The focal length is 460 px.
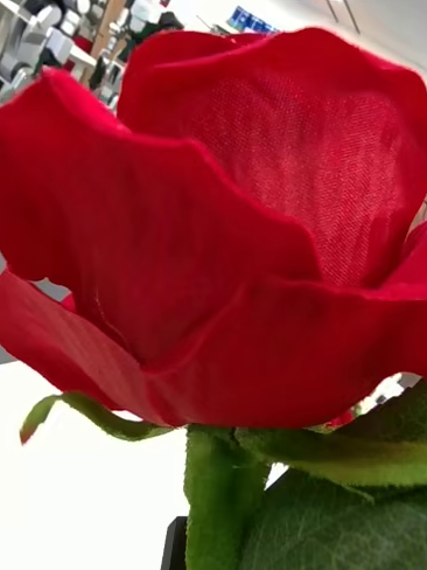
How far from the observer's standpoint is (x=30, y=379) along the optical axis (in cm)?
50.8

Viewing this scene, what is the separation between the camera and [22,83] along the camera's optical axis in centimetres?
242.0

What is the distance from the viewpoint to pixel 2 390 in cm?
47.2

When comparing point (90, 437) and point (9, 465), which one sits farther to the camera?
point (90, 437)

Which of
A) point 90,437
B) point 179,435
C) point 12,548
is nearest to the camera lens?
point 12,548

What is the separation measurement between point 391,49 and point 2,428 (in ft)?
20.861

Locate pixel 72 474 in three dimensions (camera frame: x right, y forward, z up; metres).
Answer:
(-0.133, 0.431, -0.181)

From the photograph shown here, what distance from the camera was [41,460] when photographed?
1.396 feet

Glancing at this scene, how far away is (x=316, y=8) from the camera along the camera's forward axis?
572.9cm

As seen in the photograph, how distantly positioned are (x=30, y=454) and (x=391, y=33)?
6110 millimetres

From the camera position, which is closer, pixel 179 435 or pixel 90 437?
pixel 90 437

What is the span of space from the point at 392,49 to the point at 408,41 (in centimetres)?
36.9

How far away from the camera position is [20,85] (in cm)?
242.3

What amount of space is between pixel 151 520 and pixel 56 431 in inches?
5.13

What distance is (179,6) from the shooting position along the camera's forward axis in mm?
6080

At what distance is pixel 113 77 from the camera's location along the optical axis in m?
3.666

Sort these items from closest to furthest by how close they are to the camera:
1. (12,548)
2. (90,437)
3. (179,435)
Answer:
(12,548) → (90,437) → (179,435)

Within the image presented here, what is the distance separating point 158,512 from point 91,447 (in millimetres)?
95

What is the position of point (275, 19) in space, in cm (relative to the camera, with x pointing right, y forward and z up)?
(79.2, 584.6, 336.2)

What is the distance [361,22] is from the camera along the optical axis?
5440 mm

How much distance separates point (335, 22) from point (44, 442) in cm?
645.6

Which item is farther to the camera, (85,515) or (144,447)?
(144,447)

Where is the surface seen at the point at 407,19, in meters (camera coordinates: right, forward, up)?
(2.003, 4.713, 2.742)
